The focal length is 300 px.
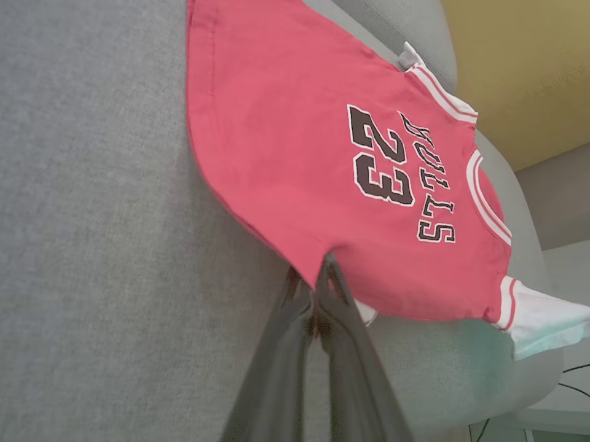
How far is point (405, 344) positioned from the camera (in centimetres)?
24.6

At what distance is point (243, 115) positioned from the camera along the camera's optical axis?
0.208m

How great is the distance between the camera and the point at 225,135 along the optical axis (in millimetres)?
192

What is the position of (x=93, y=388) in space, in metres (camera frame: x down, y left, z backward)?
(0.076, 0.090, -0.133)

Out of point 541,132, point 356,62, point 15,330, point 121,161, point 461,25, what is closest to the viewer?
point 15,330

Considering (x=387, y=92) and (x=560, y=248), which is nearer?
(x=387, y=92)

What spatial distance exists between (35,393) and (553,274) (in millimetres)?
1251

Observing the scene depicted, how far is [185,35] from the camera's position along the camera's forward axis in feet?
0.674

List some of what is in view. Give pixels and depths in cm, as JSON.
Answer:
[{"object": "yellow cushion", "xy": [548, 68], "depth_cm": 60.7}]

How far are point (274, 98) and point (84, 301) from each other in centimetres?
17.9

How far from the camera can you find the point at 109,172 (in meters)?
0.155

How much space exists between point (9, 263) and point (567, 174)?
1091mm

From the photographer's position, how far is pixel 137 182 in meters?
0.161

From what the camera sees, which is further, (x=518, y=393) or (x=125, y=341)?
(x=518, y=393)

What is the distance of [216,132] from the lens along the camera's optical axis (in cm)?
18.9

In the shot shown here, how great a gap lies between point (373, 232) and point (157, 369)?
6.85 inches

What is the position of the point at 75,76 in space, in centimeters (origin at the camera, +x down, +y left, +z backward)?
(-7.4, 11.2, -15.9)

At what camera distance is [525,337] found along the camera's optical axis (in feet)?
0.870
